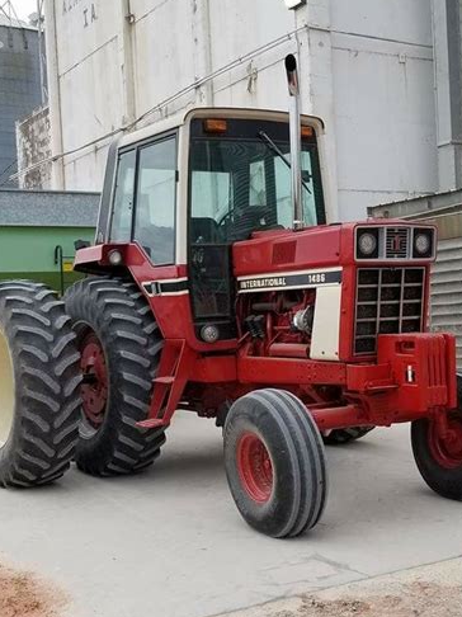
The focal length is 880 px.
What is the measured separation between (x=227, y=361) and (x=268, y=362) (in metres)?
0.47

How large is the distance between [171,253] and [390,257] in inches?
64.7

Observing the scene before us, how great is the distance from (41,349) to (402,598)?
318cm

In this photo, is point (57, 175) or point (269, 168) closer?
point (269, 168)

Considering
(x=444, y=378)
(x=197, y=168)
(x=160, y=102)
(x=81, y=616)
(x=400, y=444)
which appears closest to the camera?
(x=81, y=616)

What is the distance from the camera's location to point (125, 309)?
20.9 feet

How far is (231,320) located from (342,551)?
6.71 ft

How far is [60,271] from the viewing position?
29.8 feet

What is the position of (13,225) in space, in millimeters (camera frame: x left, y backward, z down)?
(2157, -8770, -824)

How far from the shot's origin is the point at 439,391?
5048 millimetres

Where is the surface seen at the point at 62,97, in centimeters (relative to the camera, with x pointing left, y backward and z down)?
(420, -2209, -528)

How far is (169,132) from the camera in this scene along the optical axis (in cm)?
625

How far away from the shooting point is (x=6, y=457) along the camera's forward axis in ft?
20.4

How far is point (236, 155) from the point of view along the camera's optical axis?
627cm

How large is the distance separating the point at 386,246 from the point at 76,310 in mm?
2619

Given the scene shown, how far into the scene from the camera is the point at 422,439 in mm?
5760

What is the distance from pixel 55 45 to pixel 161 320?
58.6 ft

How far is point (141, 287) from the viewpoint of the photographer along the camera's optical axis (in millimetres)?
6445

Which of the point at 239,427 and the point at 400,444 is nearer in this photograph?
the point at 239,427

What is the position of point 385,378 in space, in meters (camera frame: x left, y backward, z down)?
(-0.92, -5.19, 0.42)

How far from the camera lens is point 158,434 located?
6.41 metres

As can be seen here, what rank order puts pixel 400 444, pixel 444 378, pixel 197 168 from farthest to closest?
pixel 400 444 → pixel 197 168 → pixel 444 378

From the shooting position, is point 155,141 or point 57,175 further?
point 57,175
